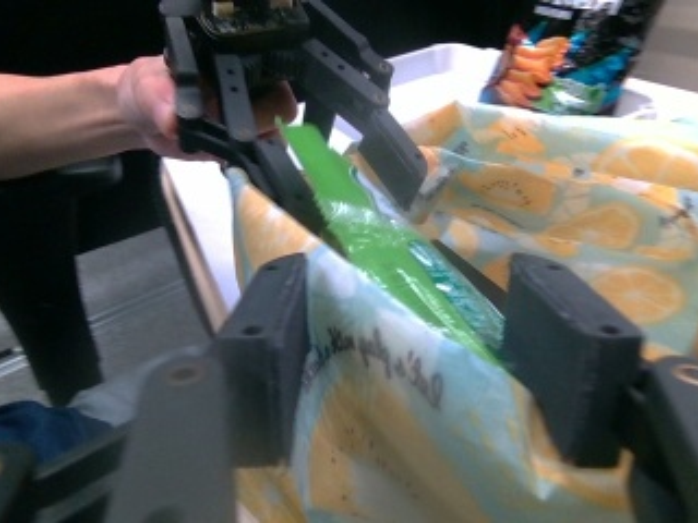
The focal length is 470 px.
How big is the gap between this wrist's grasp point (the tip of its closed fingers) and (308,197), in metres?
0.076

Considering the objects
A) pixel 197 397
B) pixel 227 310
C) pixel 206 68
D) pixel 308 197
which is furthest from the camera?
pixel 227 310

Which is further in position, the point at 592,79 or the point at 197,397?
the point at 592,79

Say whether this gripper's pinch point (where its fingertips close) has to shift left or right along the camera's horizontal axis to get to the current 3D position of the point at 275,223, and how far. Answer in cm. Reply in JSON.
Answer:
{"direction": "left", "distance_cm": 3.3}

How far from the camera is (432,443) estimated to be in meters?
0.082

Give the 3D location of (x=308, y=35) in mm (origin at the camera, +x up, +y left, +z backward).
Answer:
(107, 19, -225)

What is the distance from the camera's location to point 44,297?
461 mm

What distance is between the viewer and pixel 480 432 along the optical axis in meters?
0.077

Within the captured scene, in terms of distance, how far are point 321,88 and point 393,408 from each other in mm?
181

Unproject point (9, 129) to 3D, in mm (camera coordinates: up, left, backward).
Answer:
(97, 249, -354)

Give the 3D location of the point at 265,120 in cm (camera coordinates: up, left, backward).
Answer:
(7.1, 4.2, -24.1)

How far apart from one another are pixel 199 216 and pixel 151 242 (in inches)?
52.20

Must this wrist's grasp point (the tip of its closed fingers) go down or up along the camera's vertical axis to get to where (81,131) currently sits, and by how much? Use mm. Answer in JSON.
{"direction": "up", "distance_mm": 101}

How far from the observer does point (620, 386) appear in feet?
0.233

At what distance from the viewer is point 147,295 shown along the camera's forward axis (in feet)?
4.707

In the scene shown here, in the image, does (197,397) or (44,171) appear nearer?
(197,397)

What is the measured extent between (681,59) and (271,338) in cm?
179.2

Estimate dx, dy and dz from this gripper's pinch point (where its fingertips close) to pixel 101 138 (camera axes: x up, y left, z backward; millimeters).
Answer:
(96, 188, -228)

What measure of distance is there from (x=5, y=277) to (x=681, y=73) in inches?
69.30

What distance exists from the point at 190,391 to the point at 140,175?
1.485 m

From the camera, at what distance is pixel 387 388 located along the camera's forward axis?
3.39 inches

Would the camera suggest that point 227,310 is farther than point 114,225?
No

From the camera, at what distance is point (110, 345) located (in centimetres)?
129.1

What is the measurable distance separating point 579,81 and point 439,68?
277 millimetres

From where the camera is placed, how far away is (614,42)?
0.379 metres

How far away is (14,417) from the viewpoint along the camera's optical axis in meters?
0.330

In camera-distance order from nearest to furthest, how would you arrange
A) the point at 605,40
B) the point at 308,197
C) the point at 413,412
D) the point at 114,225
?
the point at 413,412 → the point at 308,197 → the point at 605,40 → the point at 114,225
